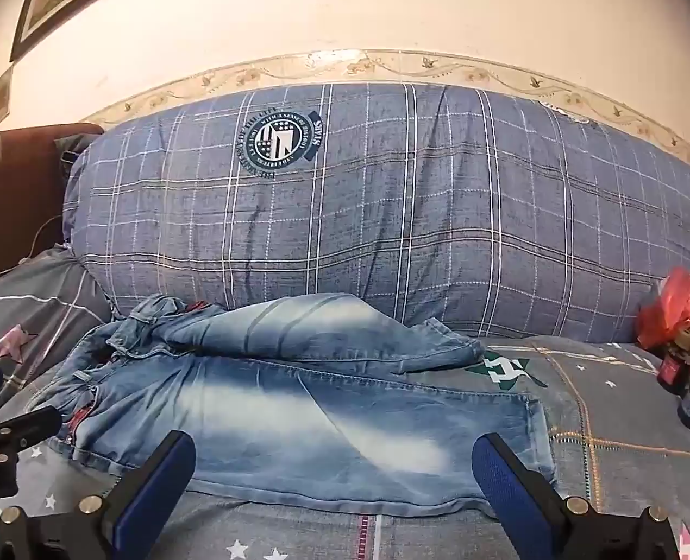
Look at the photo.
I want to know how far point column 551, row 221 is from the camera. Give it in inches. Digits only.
19.5

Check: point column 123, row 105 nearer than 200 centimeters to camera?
Yep.

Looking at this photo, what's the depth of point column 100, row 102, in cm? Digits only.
79.0

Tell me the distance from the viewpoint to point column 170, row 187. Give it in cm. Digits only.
56.8

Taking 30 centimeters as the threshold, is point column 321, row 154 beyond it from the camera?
Yep.

